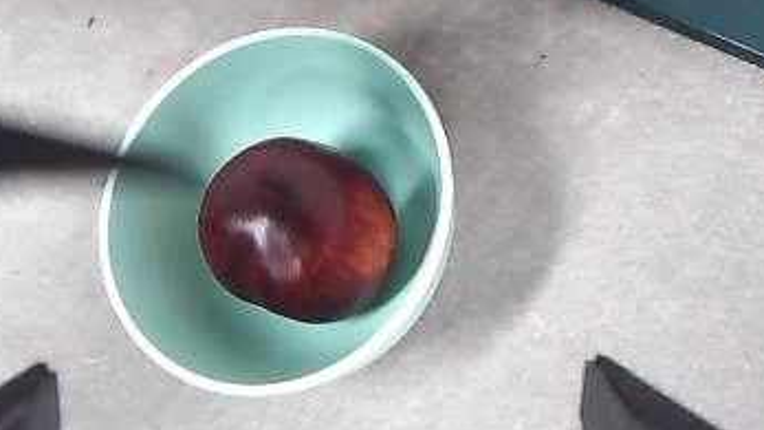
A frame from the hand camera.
the teal bowl seen at (313, 84) offset from the fingertips along pointing direction - 23 cm.
